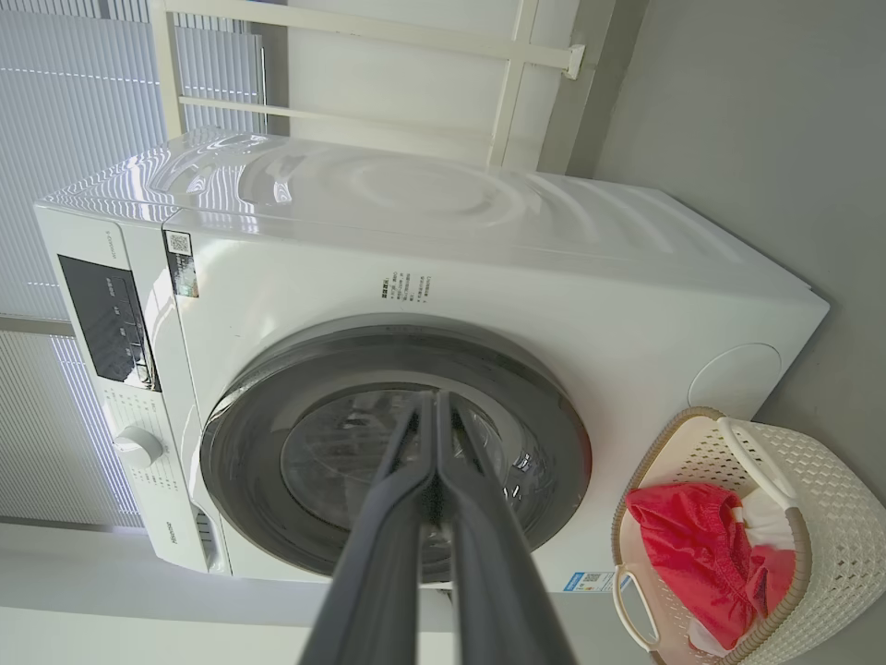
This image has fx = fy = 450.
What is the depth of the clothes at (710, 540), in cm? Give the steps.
True size ≈ 10.8 cm
Edge pixels: (666, 585), (734, 517)
Size in pixels = √((734 − 666)² + (585 − 517)²) = 96 px
Depth = focal length × true size / size in pixels = 450 × 10.8 / 96 = 50.6 cm
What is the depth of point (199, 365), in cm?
49.1
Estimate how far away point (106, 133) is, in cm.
118.6
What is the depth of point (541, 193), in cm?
64.7
